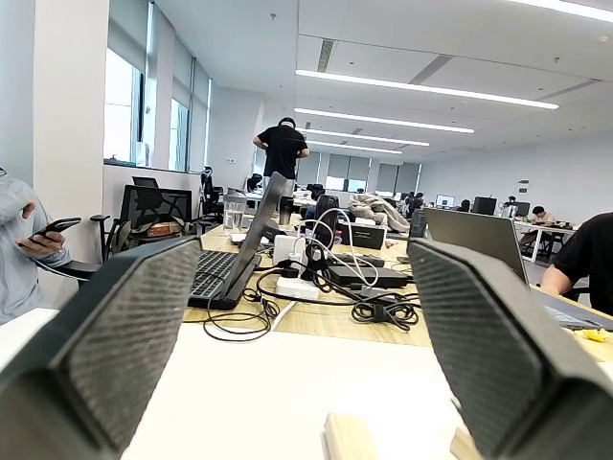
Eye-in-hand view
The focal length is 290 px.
Q1. How far away does pixel <464, 307> sit from the point where this was shot? Reply in plain English.
A1. I'd say 6.7 centimetres.

Q2. Taking pixel <155, 250> as the closer one, how much farther is pixel <329, 420>? Reply in plain English.
A2. That's about 19.1 centimetres.

Q3. Camera distance of pixel <172, 299>? Reply in plain English.
A3. Around 8.0 centimetres.

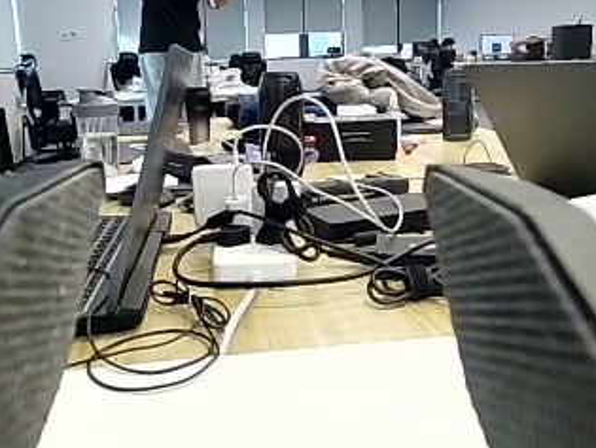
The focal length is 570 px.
Q4. How far away does pixel <195, 413> sit from the point where this was shot? Reply in plain English.
A4. I'd say 39.1 centimetres.

Q5. Taking pixel <23, 224> as the closer one, how much farther is pixel <114, 401>? Reply in plain English.
A5. That's about 33.8 centimetres.

Q6. Camera distance of pixel <169, 312>? Reply in plain English.
A6. Around 56.3 centimetres.

